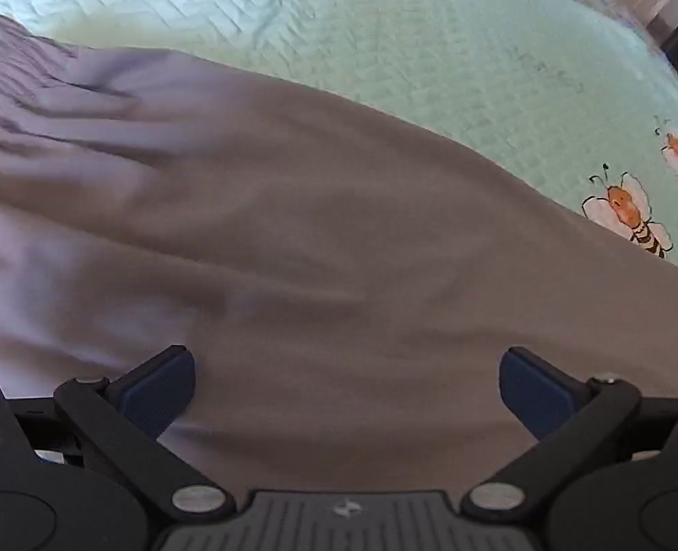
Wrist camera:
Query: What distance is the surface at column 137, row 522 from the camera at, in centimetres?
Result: 6
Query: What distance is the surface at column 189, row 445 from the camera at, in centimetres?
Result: 15
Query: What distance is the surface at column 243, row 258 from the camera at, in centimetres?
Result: 19
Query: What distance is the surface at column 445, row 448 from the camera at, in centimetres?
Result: 19
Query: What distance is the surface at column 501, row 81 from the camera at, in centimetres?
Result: 42
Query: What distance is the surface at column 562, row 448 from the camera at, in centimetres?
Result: 8
